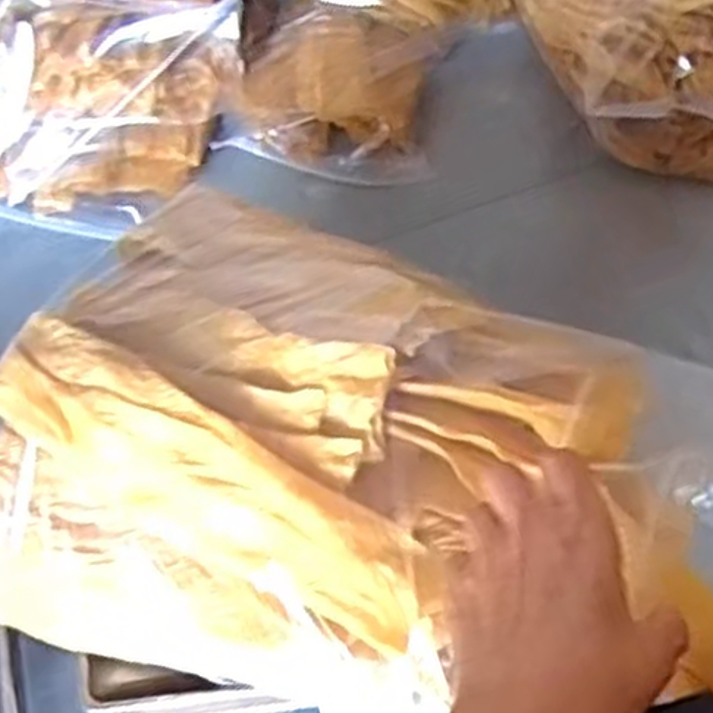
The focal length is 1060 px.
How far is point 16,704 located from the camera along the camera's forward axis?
2.634 ft

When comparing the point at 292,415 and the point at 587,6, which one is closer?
the point at 292,415

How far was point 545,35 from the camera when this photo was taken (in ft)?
3.752

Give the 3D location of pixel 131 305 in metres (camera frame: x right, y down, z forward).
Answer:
(-0.150, -0.034, 0.713)

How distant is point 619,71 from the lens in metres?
0.975

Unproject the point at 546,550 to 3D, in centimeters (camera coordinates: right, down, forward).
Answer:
(7.1, 7.2, 39.9)

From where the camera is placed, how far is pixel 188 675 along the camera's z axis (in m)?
0.687

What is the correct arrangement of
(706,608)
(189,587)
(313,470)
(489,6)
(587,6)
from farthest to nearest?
1. (489,6)
2. (587,6)
3. (189,587)
4. (313,470)
5. (706,608)

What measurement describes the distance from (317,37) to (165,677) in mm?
720

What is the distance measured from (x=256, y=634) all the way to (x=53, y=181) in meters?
0.651

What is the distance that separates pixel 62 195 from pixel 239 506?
623 mm

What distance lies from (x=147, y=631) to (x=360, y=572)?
20.4 cm

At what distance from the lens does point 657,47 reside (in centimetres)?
100.9

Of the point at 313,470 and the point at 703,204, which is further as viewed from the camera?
the point at 703,204

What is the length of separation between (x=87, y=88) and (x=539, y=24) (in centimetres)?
49.5

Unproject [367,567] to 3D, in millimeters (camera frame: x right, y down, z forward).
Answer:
(6, 104, 533)

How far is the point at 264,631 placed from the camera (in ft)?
1.953

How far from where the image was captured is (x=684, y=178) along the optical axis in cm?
107.3

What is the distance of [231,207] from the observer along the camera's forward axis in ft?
2.645

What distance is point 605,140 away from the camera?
3.381 ft

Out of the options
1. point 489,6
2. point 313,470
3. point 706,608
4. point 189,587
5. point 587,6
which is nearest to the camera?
point 706,608

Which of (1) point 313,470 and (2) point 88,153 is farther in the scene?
(2) point 88,153

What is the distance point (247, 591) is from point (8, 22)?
2.430ft
